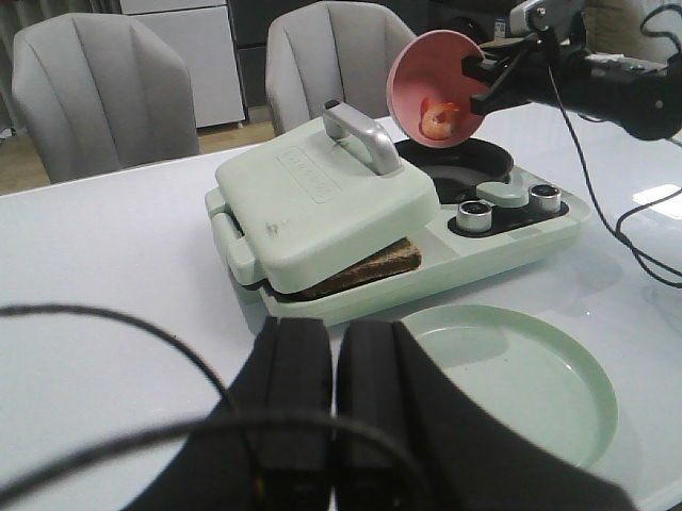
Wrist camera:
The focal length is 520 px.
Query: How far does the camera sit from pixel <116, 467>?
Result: 0.380 metres
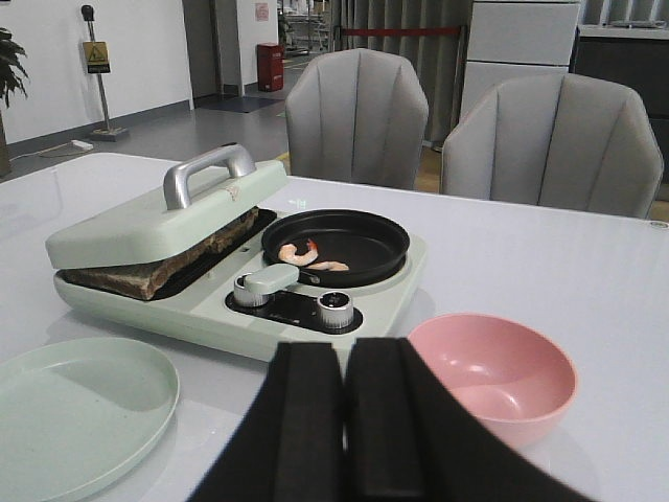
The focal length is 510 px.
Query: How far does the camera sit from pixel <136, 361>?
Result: 0.477 metres
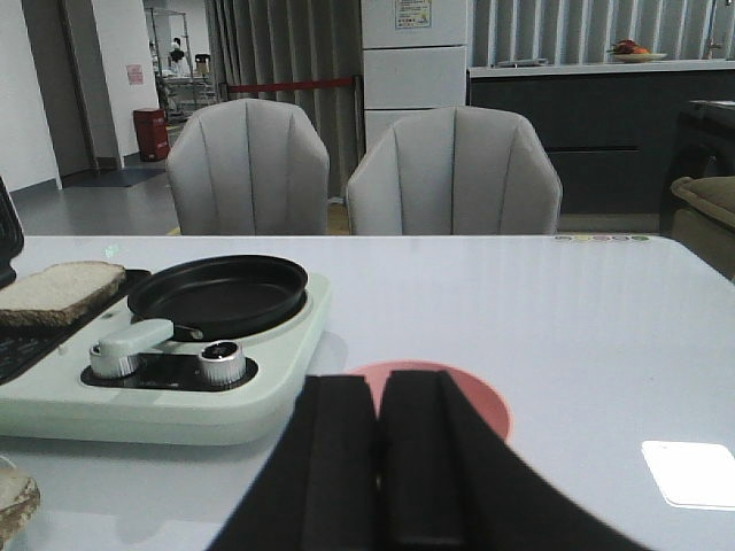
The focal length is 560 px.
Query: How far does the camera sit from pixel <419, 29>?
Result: 2.990 metres
